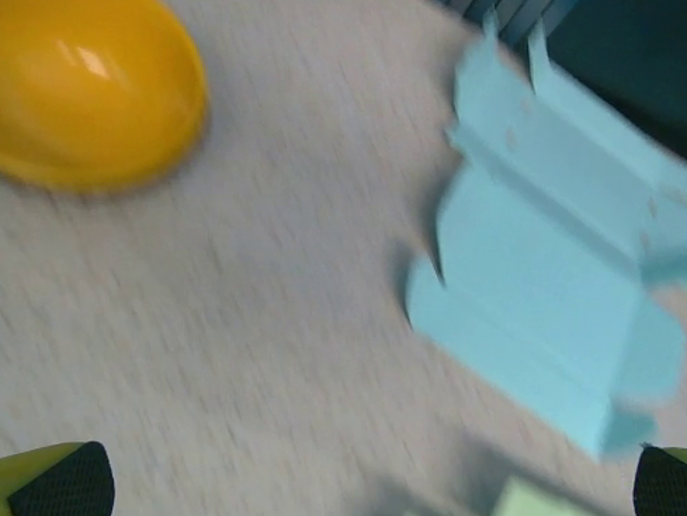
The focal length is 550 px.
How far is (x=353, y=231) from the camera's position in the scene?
349mm

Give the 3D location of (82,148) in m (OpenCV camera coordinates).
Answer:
(-0.120, -0.050, 0.257)

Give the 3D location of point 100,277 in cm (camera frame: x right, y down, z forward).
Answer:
(-12.2, 1.0, 28.0)

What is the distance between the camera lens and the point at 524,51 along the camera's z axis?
1.639 feet

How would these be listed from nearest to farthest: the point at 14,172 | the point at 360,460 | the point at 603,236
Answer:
the point at 14,172, the point at 360,460, the point at 603,236

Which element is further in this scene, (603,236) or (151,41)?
(603,236)

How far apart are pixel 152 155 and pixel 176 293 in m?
0.08

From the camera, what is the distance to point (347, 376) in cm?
30.4

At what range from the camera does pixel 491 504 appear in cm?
30.1

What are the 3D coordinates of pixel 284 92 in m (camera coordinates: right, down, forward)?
(-0.040, -0.114, 0.380)

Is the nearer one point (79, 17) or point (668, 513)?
point (668, 513)

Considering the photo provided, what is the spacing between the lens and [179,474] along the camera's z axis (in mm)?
252

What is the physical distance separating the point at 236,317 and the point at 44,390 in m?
0.10

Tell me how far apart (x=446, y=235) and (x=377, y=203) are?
0.05 m

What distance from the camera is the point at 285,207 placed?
0.34 meters

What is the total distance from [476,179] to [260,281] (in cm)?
16.8

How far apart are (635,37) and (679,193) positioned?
0.15 meters

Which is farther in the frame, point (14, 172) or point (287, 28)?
point (287, 28)

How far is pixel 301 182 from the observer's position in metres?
0.35

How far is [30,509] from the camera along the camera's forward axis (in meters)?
0.07

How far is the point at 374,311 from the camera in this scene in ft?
1.08

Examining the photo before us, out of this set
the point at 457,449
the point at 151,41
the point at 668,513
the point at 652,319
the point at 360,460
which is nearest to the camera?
the point at 668,513

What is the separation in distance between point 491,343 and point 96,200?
0.25m
